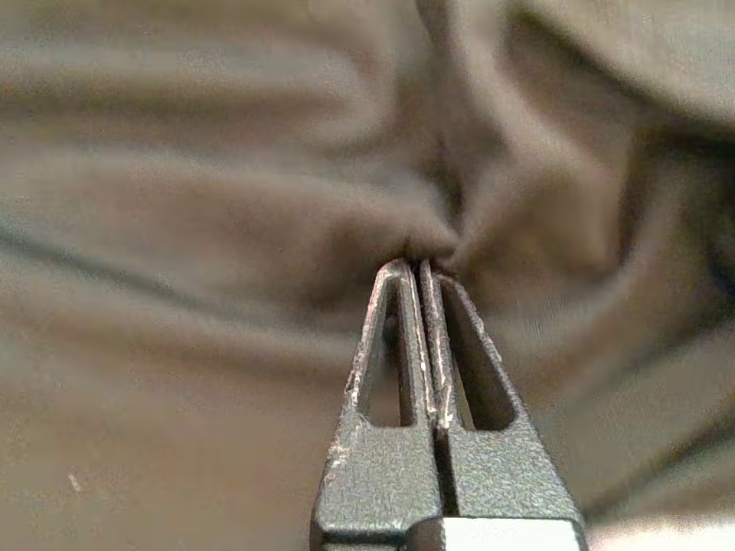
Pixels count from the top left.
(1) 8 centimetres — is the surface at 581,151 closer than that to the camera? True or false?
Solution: false
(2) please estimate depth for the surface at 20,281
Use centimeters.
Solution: 12.8 centimetres
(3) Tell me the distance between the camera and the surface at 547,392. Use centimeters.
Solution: 13.0 centimetres
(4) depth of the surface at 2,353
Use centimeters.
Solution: 12.8 centimetres
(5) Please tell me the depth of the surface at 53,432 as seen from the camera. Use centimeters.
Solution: 12.9 centimetres
